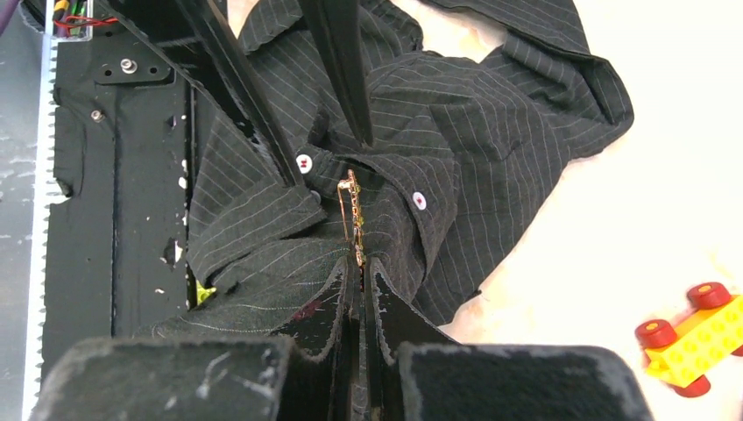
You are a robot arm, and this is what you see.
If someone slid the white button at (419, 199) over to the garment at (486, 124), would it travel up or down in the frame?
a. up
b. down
a. up
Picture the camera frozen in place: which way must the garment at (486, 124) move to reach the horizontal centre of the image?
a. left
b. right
a. left
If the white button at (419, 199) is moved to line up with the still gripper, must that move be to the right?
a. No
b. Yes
a. No
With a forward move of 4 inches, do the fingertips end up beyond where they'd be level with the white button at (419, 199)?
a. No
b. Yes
b. Yes
